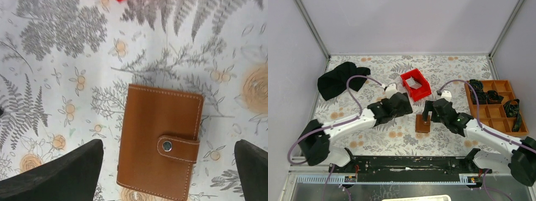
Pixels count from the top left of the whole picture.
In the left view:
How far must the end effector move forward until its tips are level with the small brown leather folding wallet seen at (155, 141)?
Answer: About 4.5 centimeters.
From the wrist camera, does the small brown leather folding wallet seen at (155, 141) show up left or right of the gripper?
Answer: It's left for the small brown leather folding wallet seen at (155, 141).
